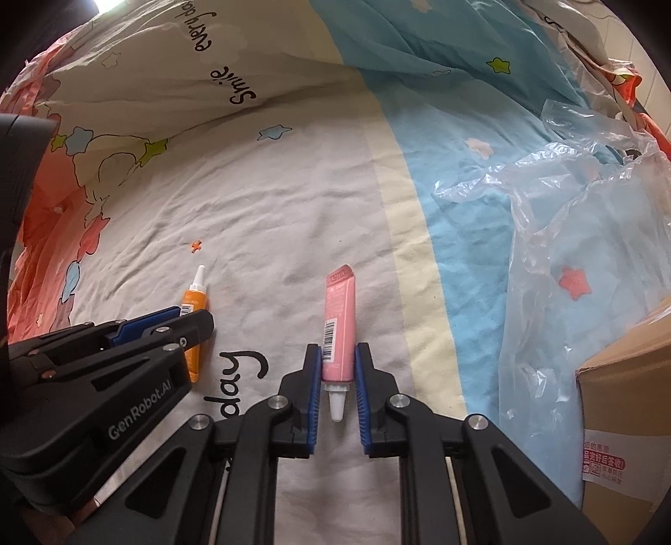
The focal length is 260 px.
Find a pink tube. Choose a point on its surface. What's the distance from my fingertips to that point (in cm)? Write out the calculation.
Where the fingertips would meet: at (338, 357), depth ≈ 12.9 cm
Pink tube: at (339, 309), depth ≈ 12.2 cm
Ahead = object depth - fingertip depth = 12.2 - 12.9 = -0.7 cm
Right of the fingertips ≈ 0.0 cm
Down from the fingertips ≈ -2.5 cm
Straight-line distance = √(ahead² + right² + down²) = √((-0.7)² + 0.0² + (-2.5)²) = 2.6 cm
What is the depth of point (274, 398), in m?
0.08
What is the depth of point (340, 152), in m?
0.20
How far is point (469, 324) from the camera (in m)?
0.13
